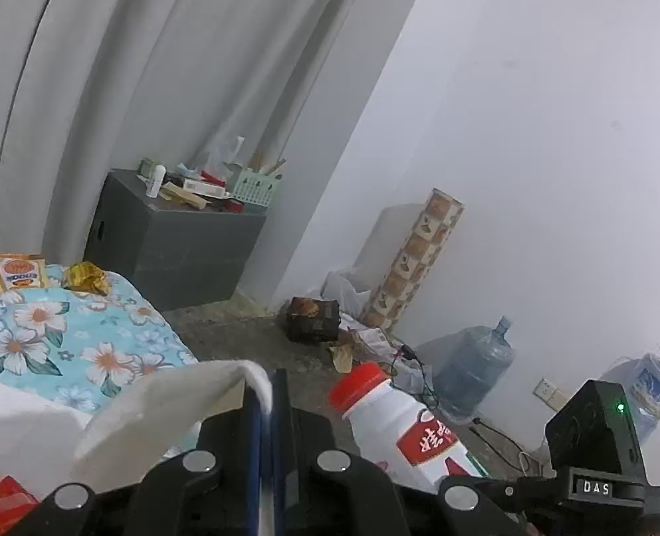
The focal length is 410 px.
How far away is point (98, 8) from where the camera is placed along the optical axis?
769 millimetres

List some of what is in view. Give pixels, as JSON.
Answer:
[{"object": "white tissue", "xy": [159, 412]}]

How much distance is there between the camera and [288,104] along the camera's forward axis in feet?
5.429

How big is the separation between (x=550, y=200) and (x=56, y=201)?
6.405 feet

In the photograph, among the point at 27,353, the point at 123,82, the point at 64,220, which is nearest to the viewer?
the point at 27,353

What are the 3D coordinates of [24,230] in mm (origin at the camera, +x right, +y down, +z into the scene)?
(-878, -119, 944)

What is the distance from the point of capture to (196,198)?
4.177ft

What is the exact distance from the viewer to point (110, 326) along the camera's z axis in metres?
0.439

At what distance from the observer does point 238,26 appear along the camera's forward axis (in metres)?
1.280

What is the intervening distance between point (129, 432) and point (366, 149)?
1.645 meters

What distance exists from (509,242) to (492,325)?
0.391 m

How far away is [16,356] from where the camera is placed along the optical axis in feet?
1.018

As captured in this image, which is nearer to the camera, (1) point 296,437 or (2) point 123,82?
(1) point 296,437

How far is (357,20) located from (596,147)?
1.200 m

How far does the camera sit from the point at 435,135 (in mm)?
1912

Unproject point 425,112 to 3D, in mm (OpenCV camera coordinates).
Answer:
(483, -750, 1856)

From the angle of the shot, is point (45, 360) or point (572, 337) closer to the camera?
point (45, 360)

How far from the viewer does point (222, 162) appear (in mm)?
1480
